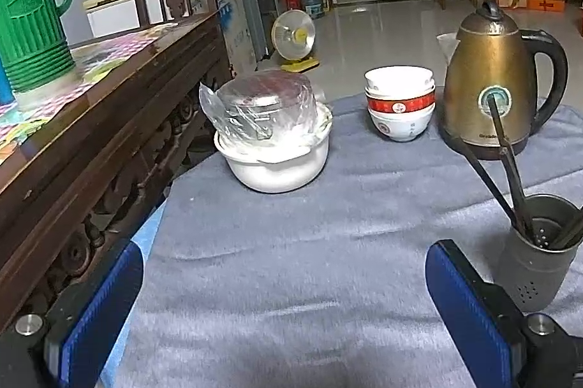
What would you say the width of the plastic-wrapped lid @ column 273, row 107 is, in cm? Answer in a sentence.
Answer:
The breadth of the plastic-wrapped lid @ column 273, row 107 is about 15.2 cm.
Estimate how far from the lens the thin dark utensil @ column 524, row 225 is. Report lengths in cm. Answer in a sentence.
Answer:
The range from the camera to the thin dark utensil @ column 524, row 225 is 30.1 cm.
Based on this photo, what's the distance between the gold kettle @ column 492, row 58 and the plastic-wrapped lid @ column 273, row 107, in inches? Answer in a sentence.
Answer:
The distance of the gold kettle @ column 492, row 58 from the plastic-wrapped lid @ column 273, row 107 is about 13.1 in.
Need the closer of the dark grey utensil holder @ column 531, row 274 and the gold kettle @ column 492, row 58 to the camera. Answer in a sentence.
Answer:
The dark grey utensil holder @ column 531, row 274 and the gold kettle @ column 492, row 58 differ in depth, and the closer of them is the dark grey utensil holder.
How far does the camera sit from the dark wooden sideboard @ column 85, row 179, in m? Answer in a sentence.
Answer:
The range from the camera to the dark wooden sideboard @ column 85, row 179 is 0.488 m.
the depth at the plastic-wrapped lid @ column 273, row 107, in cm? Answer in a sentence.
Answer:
The range from the camera to the plastic-wrapped lid @ column 273, row 107 is 53.5 cm.
